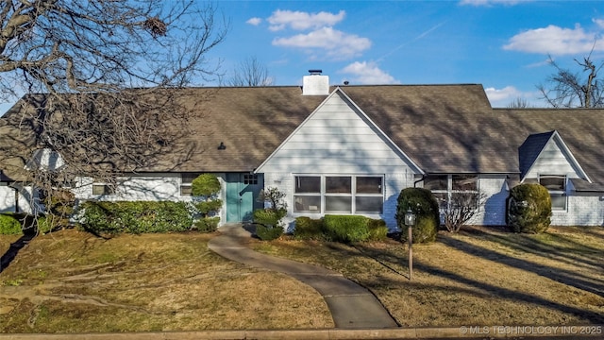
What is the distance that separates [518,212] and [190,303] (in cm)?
1335

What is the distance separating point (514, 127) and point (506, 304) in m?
14.5

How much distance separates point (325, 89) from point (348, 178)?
743cm

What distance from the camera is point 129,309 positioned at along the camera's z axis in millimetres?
8211

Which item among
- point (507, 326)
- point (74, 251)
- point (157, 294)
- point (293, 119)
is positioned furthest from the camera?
point (293, 119)

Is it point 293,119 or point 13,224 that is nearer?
point 13,224

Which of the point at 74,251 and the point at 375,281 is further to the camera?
the point at 74,251

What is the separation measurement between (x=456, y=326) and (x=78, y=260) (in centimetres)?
1095

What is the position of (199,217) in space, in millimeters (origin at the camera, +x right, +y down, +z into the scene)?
(-4400, 2048, 17109)

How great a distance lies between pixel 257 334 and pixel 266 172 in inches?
367

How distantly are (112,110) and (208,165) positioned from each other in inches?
278

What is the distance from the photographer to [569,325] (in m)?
7.20

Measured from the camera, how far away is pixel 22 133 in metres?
17.8

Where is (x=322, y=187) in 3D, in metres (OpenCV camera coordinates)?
(0.81, 0.69, 15.84)

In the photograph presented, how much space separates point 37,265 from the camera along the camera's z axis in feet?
38.8

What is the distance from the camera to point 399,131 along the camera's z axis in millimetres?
19031

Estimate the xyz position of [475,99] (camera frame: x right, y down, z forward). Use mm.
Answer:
(9100, -3695, 20922)

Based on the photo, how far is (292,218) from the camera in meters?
15.9

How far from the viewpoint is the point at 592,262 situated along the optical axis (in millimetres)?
11867

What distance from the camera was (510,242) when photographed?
14531 mm

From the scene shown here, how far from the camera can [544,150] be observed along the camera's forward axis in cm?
1747

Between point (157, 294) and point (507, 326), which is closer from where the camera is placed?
point (507, 326)

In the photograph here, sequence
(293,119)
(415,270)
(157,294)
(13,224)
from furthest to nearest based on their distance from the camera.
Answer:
1. (293,119)
2. (13,224)
3. (415,270)
4. (157,294)
